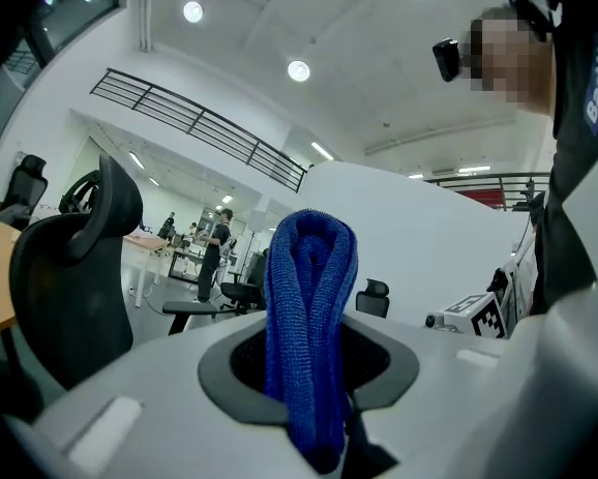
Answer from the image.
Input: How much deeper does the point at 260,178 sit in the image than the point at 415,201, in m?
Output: 1.83
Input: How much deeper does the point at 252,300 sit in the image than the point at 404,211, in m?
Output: 0.33
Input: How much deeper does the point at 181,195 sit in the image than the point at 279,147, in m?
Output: 1.67
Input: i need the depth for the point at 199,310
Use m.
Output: 0.59
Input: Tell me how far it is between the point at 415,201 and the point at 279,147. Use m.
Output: 3.61
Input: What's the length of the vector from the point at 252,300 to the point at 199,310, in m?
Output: 1.60
